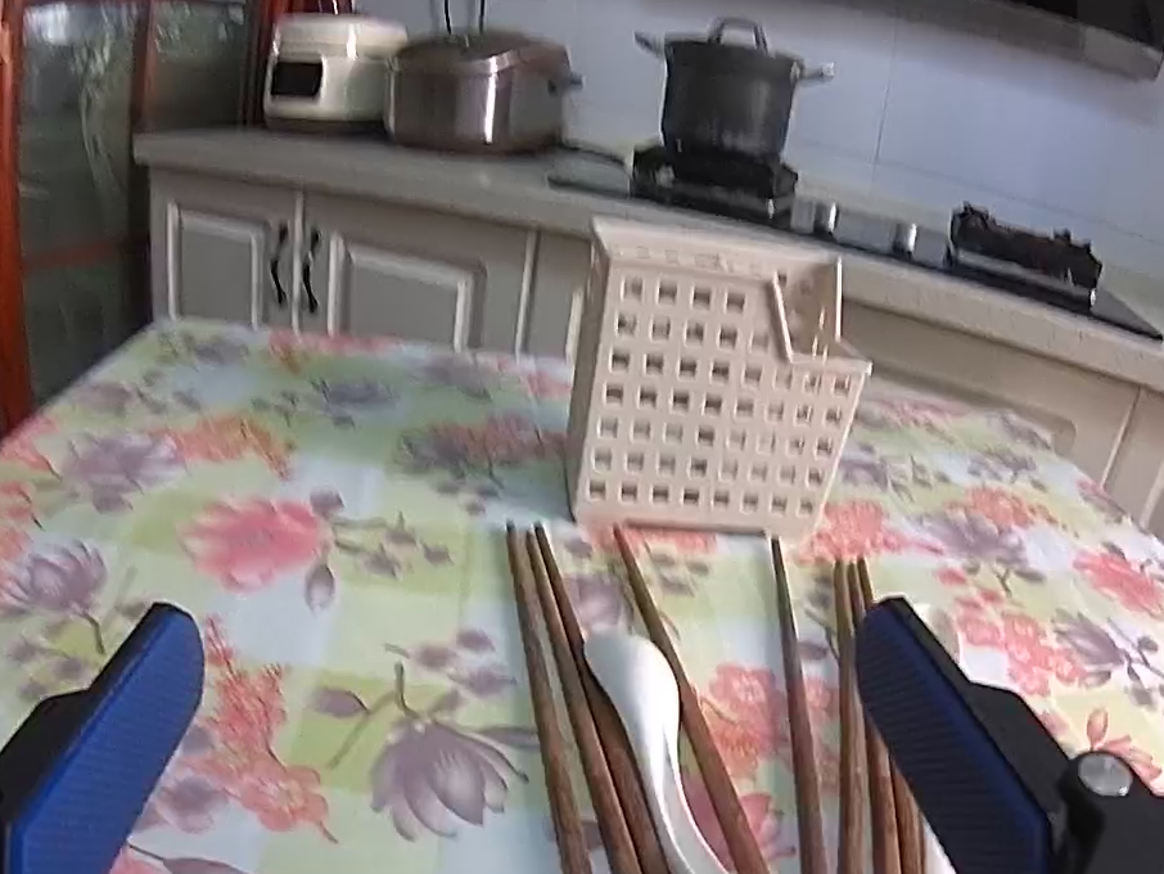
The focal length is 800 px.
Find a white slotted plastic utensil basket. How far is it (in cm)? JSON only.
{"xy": [714, 397], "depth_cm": 39.2}
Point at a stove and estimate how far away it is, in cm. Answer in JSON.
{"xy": [1058, 270], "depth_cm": 87.5}
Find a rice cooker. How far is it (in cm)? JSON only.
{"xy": [329, 61], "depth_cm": 127.6}
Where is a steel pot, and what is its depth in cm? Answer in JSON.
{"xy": [729, 97], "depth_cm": 101.0}
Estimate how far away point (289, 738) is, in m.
0.257
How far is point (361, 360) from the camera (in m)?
0.605
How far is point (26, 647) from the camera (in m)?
0.266
